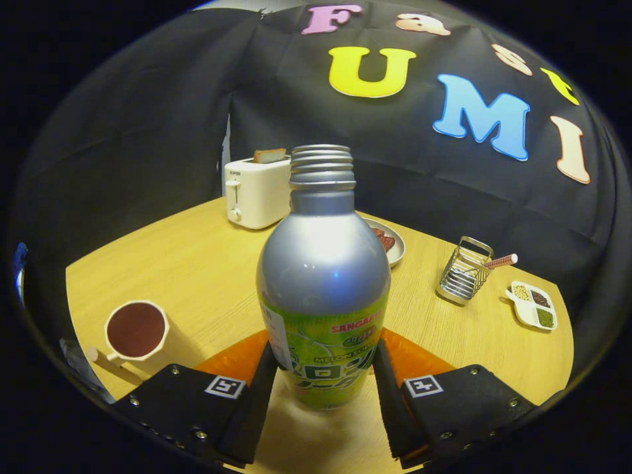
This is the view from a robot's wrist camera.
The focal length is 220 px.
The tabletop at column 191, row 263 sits 36.3 cm from the camera.
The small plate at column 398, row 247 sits 40.7 cm from the camera.
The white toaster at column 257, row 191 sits 43.2 cm from the camera.
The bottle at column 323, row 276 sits 7.5 cm from the camera.
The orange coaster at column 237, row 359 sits 9.3 cm from the camera.
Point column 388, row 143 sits 60.2 cm from the camera.
